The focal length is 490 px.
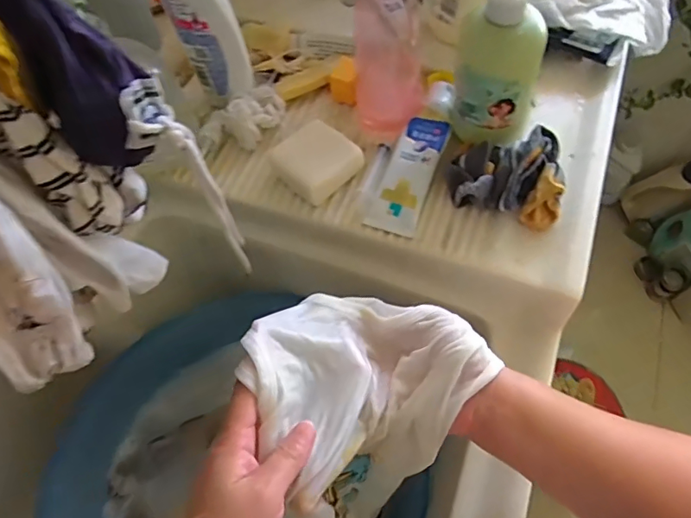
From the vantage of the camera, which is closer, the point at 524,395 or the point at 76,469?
the point at 524,395

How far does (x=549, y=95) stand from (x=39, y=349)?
1.609 feet

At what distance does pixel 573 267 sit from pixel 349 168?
216 mm

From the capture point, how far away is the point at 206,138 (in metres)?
0.495

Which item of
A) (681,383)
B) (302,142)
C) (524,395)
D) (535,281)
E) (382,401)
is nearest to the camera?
(524,395)

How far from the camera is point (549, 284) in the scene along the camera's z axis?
1.317 feet

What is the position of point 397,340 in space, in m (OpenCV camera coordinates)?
(0.041, 0.063, 0.378)

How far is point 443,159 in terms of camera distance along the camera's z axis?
1.547ft

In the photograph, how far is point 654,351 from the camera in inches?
53.32

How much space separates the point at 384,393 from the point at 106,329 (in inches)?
13.73

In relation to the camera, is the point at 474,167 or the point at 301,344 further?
the point at 474,167

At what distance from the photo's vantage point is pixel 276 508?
291 mm

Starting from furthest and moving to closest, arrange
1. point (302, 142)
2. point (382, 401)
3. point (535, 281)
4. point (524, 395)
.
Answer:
1. point (302, 142)
2. point (535, 281)
3. point (382, 401)
4. point (524, 395)

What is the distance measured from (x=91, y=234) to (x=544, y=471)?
12.54 inches

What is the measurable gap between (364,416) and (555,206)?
24.2 centimetres

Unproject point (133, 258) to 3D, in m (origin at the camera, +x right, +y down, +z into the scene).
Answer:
(-0.137, 0.000, 0.337)

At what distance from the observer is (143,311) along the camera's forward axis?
582 mm

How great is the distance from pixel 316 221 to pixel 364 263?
64mm

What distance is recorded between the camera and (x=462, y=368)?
13.19 inches

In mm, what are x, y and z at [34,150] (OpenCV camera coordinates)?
(-156, -55, 265)

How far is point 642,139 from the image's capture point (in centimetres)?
130.8

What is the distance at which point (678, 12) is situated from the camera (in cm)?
95.4

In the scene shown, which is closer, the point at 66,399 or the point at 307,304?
the point at 307,304
